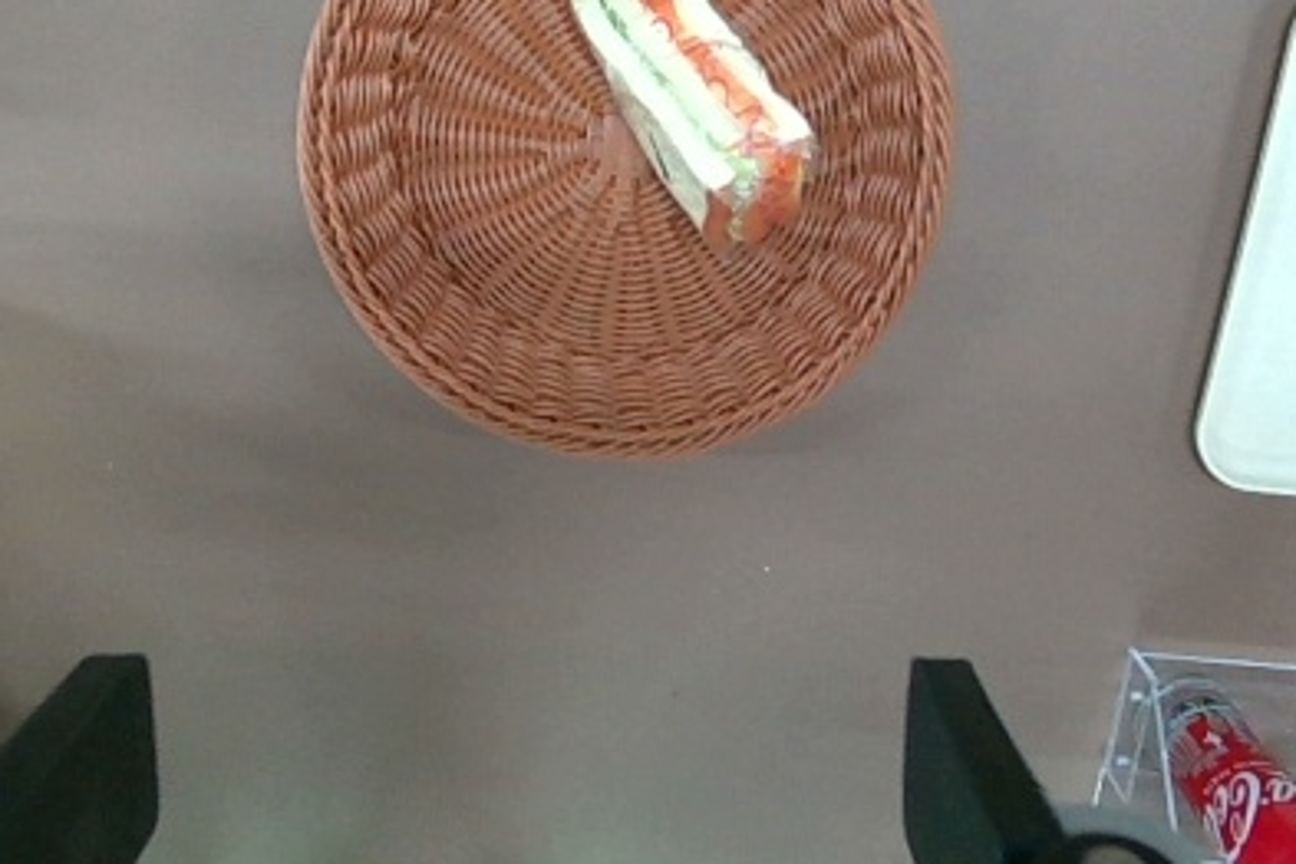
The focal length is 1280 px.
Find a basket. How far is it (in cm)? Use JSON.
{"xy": [506, 242], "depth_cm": 62.5}
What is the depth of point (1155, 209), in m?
0.635
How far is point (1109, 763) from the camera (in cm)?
70.8
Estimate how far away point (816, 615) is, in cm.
68.5
